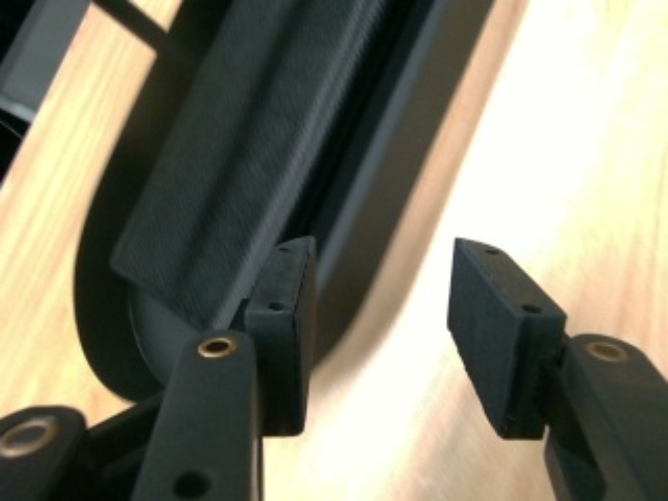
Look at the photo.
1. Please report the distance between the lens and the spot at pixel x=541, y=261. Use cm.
13.7
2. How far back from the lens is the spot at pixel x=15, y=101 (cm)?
124.4
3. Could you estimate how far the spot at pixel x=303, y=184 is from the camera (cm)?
17.2
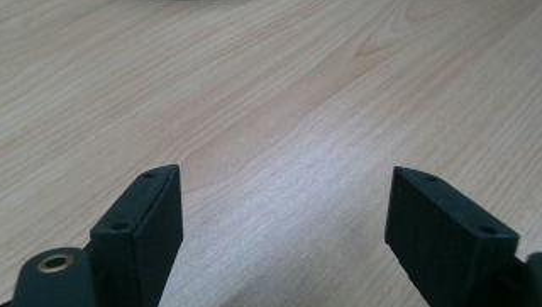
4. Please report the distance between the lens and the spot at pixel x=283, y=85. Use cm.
18.7
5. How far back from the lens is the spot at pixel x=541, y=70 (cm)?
19.0
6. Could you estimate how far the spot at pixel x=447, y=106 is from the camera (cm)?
17.5
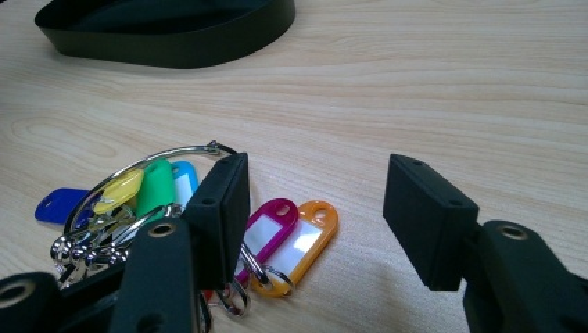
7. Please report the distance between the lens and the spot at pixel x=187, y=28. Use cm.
29.8
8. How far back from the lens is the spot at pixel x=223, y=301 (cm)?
11.6
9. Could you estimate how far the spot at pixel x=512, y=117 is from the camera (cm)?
15.7
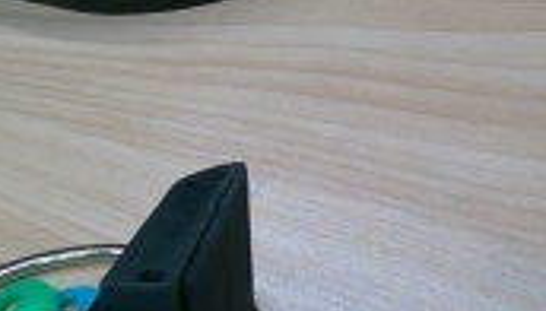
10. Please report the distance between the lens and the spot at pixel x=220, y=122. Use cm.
18.7
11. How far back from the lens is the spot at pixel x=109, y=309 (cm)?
7.5
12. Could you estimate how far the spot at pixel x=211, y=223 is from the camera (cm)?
8.9
